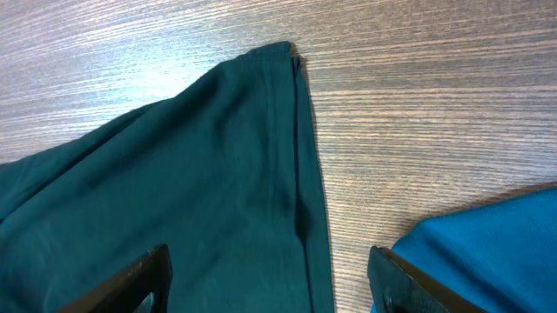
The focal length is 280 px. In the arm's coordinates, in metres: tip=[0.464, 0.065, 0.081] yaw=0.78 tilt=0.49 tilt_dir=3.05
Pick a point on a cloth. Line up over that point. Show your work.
Cloth: at (192, 176)
Spot straight below the gripper: (323, 202)
Error right in the image ≈ -0.100 m
Error up in the image ≈ 0.011 m
Image right, in the arm's axes = (cos(yaw), sin(yaw)) = (cos(0.78), sin(0.78)) = (0.711, 0.703)
Image up, in the arm's axes = (-sin(yaw), cos(yaw)) = (-0.703, 0.711)
Move = error right × image right + error up × image up = -0.100 × (0.711, 0.703) + 0.011 × (-0.703, 0.711) = (-0.079, -0.062) m
Target = tip + move = (0.464, 0.065) + (-0.079, -0.062) = (0.385, 0.003) m
Distance to move = √((-0.079)² + (-0.062)²) = 0.100 m
Lined up already (within 0.02 m)? 0.100 ≥ 0.02, so no
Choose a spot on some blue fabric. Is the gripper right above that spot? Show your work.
Blue fabric: at (482, 248)
Spot straight below the gripper: (323, 202)
Error right in the image ≈ 0.085 m
Error up in the image ≈ -0.017 m
Image right, in the arm's axes = (cos(yaw), sin(yaw)) = (cos(0.78), sin(0.78)) = (0.711, 0.703)
Image up, in the arm's axes = (-sin(yaw), cos(yaw)) = (-0.703, 0.711)
Move = error right × image right + error up × image up = 0.085 × (0.711, 0.703) + (-0.017) × (-0.703, 0.711) = (0.072, 0.048) m
Target = tip + move = (0.464, 0.065) + (0.072, 0.048) = (0.536, 0.113) m
Distance to move = √(0.072² + 0.048²) = 0.087 m
Lined up (within 0.02 m)? 0.087 ≥ 0.02, so no
